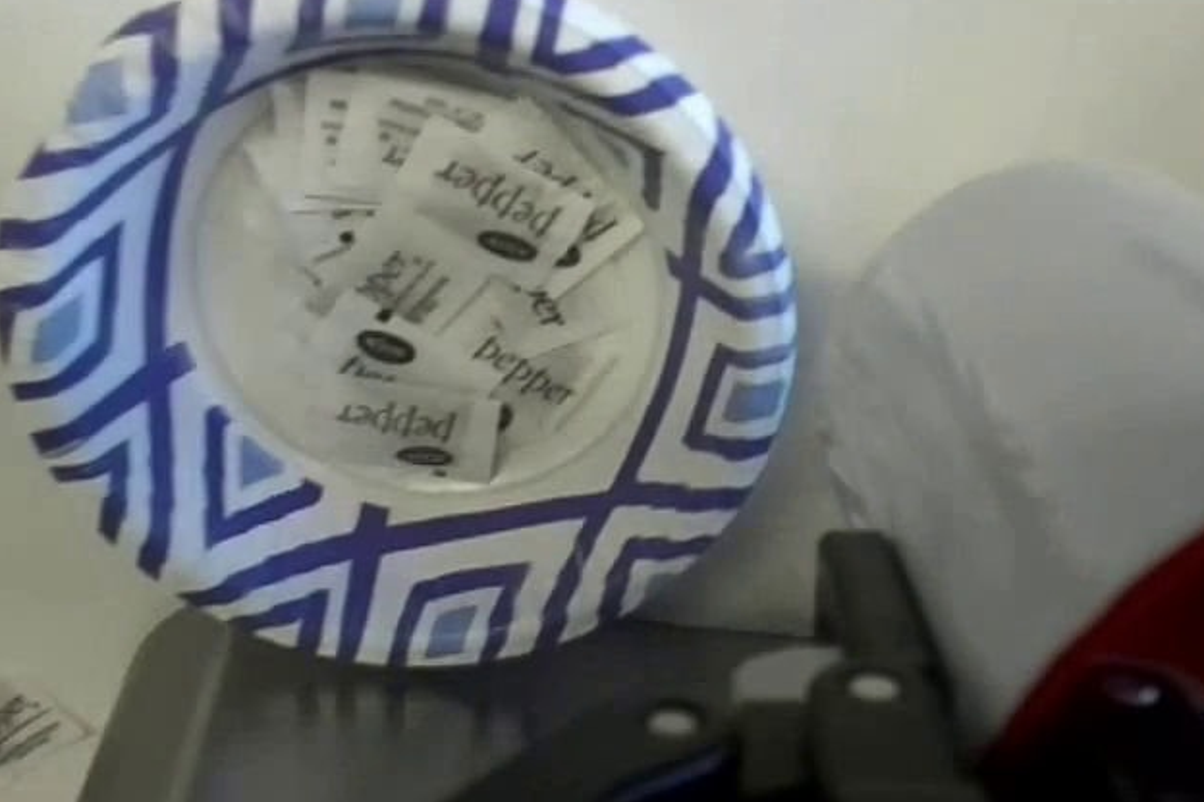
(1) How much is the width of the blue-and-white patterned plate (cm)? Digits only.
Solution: 14.7
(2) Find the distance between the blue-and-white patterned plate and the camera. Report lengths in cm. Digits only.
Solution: 31.2
